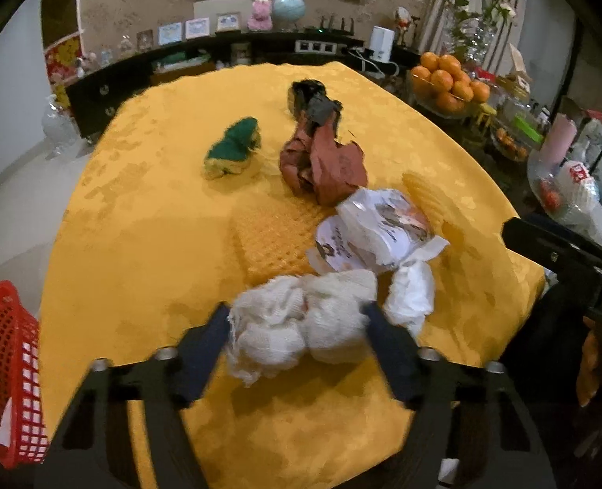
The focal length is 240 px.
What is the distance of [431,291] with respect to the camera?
127 mm

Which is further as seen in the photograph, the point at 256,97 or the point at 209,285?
the point at 256,97

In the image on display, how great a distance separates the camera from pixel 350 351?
0.102 meters

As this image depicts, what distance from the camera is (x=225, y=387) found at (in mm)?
110

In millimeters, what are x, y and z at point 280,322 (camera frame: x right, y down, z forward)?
(-9, 36, 107)

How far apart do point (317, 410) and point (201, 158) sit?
0.240 metres

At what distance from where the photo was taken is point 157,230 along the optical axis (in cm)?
16.6

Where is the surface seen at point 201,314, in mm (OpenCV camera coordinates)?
(-59, 42, 133)

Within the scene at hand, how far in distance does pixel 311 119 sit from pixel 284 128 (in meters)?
0.139

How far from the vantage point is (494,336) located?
134 millimetres

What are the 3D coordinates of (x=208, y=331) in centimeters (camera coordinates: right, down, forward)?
(-3.6, 3.4, 8.5)

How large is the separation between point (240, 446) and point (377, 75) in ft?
5.351

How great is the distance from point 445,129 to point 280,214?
49.7 centimetres

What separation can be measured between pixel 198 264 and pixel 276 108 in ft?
0.865

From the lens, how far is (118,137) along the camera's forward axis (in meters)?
0.256

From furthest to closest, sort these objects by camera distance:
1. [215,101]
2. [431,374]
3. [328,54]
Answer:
[328,54] → [215,101] → [431,374]

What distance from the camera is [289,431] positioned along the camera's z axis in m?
0.098

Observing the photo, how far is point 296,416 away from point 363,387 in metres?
0.040

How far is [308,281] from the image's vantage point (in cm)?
11.8

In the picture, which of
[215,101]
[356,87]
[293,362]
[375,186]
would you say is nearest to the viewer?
[293,362]

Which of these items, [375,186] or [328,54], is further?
[328,54]

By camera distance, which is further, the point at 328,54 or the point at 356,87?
the point at 328,54

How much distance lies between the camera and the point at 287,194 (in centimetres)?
20.0
